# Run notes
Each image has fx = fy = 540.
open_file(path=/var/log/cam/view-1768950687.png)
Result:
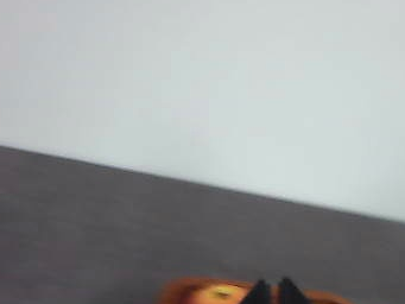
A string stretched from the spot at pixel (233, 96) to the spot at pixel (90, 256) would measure 10.7 in.
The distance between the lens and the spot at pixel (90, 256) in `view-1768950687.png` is 23.9 in.
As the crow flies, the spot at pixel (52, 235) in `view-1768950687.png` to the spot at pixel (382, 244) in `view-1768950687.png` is 17.4 in.
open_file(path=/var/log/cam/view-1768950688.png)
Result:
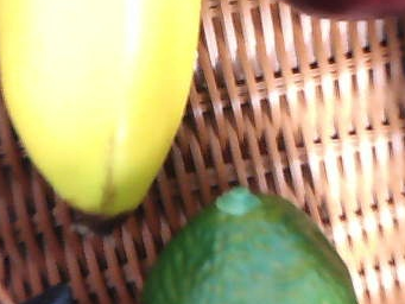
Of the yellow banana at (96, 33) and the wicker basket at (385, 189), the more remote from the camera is the wicker basket.
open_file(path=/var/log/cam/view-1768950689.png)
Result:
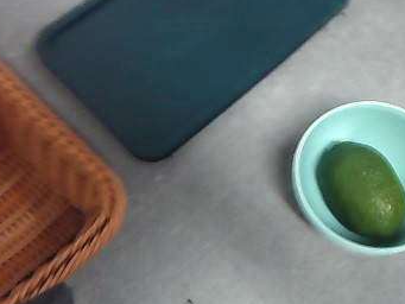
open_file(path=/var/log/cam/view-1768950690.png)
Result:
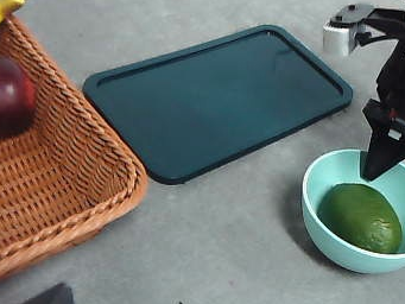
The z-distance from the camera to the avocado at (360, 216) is 16.8 in.
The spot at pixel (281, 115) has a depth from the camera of 22.8 in.
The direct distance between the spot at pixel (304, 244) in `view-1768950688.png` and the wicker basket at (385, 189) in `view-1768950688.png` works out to 2.0 in.
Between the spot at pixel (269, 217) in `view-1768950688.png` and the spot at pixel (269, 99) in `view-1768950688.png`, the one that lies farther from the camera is the spot at pixel (269, 99) in `view-1768950688.png`.
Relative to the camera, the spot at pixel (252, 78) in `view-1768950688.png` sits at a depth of 5.9 in.
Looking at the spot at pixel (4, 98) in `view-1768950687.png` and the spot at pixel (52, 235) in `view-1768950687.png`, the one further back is the spot at pixel (4, 98) in `view-1768950687.png`.
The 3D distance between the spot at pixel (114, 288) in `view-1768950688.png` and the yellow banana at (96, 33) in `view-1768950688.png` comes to 3.3 in.
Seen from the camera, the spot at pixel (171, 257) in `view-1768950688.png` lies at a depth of 4.9 in.
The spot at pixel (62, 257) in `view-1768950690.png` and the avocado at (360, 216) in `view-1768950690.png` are 9.4 in apart.
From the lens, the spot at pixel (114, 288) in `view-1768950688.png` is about 6.4 in away.
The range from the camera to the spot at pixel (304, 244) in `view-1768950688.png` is 4.7 in.
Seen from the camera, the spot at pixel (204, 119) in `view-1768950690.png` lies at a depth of 22.1 in.
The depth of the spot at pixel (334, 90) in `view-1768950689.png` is 18.9 in.
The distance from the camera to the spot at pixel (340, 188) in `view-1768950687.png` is 30.9 in.
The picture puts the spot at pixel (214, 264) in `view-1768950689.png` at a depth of 16.7 in.
